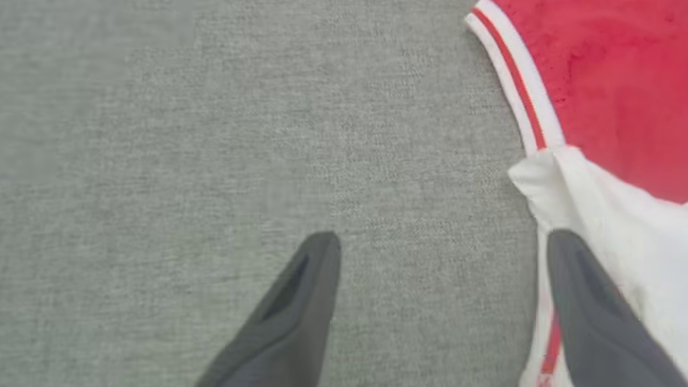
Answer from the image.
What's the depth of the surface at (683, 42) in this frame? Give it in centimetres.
18.6 cm
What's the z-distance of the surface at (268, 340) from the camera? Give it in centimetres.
8.2 cm
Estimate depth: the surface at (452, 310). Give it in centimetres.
15.2 cm
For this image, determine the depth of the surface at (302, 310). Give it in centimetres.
8.7 cm
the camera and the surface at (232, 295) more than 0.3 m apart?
no
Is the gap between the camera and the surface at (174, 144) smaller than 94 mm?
no
